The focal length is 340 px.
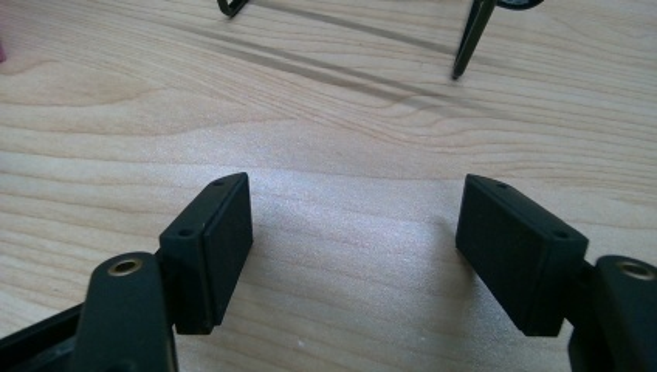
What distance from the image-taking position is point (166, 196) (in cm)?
11.3

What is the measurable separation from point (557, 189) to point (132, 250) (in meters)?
0.142

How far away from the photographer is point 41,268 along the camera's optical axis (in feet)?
0.332

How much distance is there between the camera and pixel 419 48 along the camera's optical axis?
0.148 metres

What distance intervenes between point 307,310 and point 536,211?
6.4 cm

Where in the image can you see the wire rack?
[473,36]

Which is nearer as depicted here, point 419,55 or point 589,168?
point 589,168

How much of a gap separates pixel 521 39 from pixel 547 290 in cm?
13.0

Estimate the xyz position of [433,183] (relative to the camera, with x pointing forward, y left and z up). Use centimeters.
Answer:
(11.6, -3.6, 0.1)

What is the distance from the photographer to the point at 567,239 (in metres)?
0.062

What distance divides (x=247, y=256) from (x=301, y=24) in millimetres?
110

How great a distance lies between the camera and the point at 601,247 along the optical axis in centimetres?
10.7

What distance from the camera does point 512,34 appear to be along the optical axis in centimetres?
15.3

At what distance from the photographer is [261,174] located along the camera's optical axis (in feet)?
0.384

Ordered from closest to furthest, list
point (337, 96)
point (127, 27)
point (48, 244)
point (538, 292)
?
1. point (538, 292)
2. point (48, 244)
3. point (337, 96)
4. point (127, 27)

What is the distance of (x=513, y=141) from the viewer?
12.5 centimetres

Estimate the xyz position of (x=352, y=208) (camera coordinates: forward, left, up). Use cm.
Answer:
(11.1, -0.8, -0.7)

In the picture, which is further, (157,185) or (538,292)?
(157,185)
